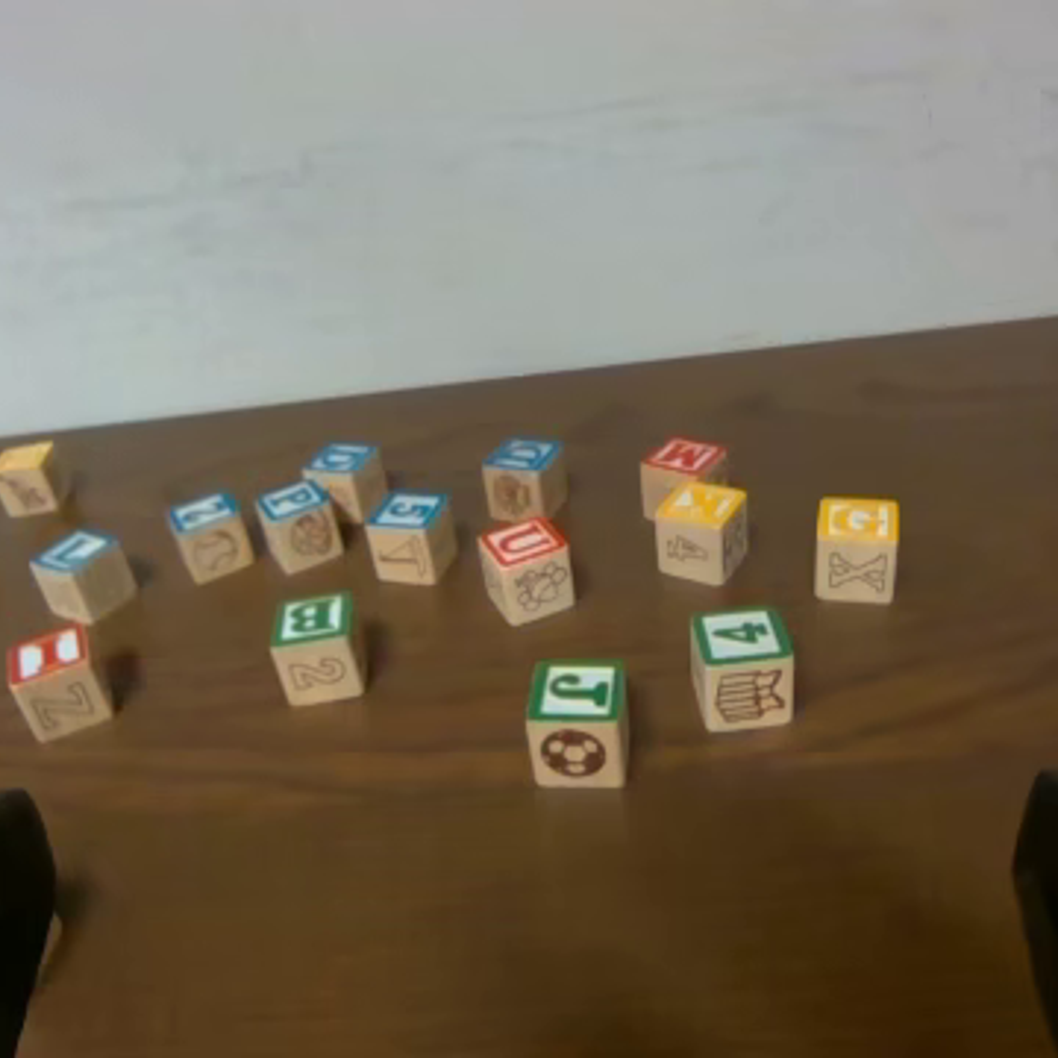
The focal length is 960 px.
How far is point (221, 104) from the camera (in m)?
0.54
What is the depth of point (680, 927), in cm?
27.1
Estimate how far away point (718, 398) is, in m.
0.56
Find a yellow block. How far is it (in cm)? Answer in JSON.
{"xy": [853, 518], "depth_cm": 37.7}
